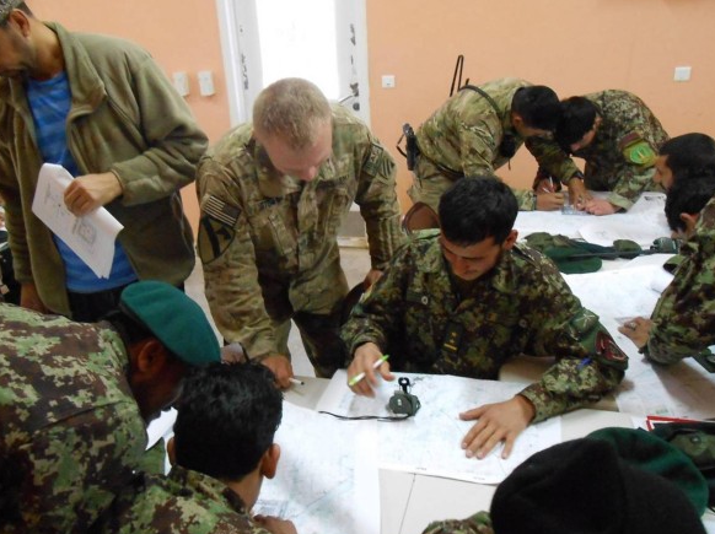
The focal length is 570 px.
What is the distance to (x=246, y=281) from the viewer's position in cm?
146

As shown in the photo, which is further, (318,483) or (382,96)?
(382,96)

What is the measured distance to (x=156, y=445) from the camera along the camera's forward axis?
1.15 metres

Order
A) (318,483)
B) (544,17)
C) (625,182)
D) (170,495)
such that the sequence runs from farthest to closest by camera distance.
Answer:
(544,17)
(625,182)
(318,483)
(170,495)

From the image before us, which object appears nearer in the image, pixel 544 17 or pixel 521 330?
pixel 521 330

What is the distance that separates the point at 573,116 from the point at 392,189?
136 cm

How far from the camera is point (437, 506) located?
1051 mm

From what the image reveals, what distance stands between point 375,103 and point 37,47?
262 centimetres

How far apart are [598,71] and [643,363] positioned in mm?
2511

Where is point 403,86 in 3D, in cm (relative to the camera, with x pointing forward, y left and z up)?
(365, -30, 116)

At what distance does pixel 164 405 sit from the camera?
970 mm

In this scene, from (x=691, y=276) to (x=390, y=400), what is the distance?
744 millimetres

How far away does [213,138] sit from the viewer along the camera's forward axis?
153 inches

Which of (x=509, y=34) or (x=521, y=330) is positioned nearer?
(x=521, y=330)

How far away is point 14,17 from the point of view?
1.21 metres

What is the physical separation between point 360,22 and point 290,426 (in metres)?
2.95

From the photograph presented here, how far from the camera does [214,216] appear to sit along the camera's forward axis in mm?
1414

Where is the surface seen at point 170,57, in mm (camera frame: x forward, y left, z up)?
(3641, 1210, 1355)

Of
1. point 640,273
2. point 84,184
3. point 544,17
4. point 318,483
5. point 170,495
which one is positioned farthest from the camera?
point 544,17

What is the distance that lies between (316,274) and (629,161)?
176cm

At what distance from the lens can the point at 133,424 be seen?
2.58 feet

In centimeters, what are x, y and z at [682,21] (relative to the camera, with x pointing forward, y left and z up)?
(326, -184, 139)

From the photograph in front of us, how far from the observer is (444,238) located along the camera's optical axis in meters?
1.32
